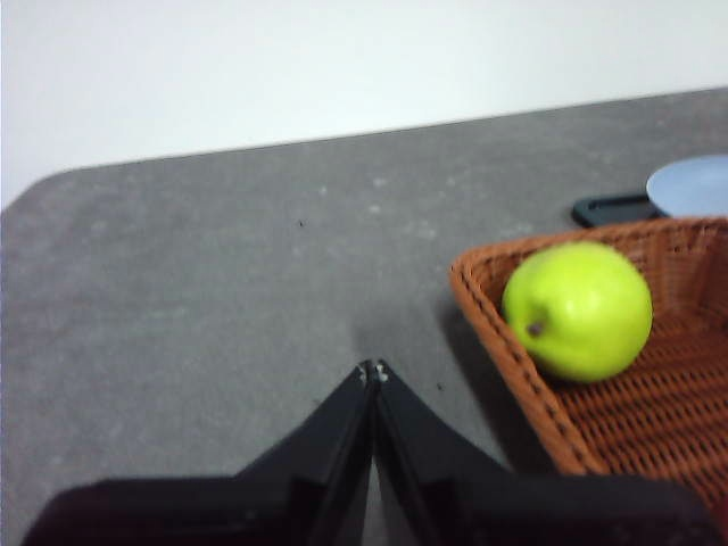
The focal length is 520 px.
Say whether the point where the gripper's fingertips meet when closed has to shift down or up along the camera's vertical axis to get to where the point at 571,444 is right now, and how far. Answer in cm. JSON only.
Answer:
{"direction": "down", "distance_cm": 3.7}

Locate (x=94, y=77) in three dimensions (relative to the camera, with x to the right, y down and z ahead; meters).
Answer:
(-0.357, -0.252, 0.668)

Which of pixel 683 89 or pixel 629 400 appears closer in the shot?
pixel 629 400

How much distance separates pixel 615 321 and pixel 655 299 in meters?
0.113

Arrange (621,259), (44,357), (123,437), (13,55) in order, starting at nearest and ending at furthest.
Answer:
(621,259)
(123,437)
(44,357)
(13,55)

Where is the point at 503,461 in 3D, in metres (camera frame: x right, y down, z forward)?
(0.066, 0.095, 0.263)

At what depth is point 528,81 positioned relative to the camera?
773 millimetres

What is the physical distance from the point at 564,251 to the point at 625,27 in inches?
25.69

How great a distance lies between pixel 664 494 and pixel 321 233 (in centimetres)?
45.4

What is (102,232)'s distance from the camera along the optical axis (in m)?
0.534

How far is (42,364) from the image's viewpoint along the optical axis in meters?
0.358

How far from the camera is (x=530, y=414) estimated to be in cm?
21.0

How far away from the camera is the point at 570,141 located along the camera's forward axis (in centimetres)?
66.4

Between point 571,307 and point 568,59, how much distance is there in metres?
0.646

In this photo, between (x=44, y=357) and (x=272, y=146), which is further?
(x=272, y=146)

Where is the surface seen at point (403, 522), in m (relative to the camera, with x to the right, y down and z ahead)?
(0.005, 0.043, 0.089)

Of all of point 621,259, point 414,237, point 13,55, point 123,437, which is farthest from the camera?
point 13,55

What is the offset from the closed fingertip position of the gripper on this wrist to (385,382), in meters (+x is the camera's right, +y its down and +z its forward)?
(0.003, -0.002, -0.016)

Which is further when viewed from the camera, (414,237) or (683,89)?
(683,89)

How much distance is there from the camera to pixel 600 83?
795mm

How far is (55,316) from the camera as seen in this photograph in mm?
408

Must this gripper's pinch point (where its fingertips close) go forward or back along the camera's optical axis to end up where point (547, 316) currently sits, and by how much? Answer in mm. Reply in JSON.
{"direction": "forward", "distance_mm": 118}

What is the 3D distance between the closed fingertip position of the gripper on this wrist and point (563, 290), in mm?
151

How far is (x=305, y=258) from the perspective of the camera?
45.8cm

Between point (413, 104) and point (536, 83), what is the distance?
0.619 feet

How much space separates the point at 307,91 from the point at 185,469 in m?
0.574

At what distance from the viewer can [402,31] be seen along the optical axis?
2.311ft
